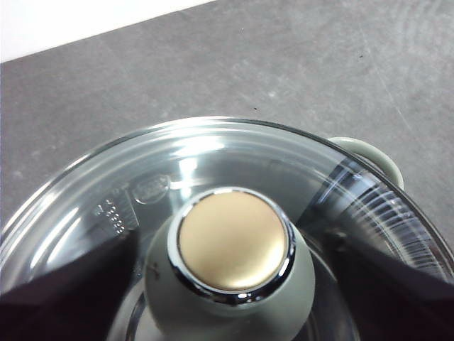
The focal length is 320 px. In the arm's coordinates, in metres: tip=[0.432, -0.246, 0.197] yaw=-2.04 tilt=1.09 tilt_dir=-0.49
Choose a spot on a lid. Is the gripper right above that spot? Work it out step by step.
Lid: pixel (125, 187)
Going straight down, the gripper lands at: (232, 236)
Offset right in the image ≈ -0.067 m
Offset up in the image ≈ 0.062 m
Image right, in the arm's axes = (cos(yaw), sin(yaw)) = (cos(-2.04), sin(-2.04)) = (-0.452, -0.892)
Image up, in the arm's axes = (-sin(yaw), cos(yaw)) = (0.892, -0.452)
Move = offset right × image right + offset up × image up = -0.067 × (-0.452, -0.892) + 0.062 × (0.892, -0.452) = (0.086, 0.032) m
Target = tip + move = (0.432, -0.246) + (0.086, 0.032) = (0.518, -0.214) m
Length of the move = √(0.086² + 0.032²) = 0.092 m
Lined up (within 0.02 m)? 0.092 ≥ 0.02, so no
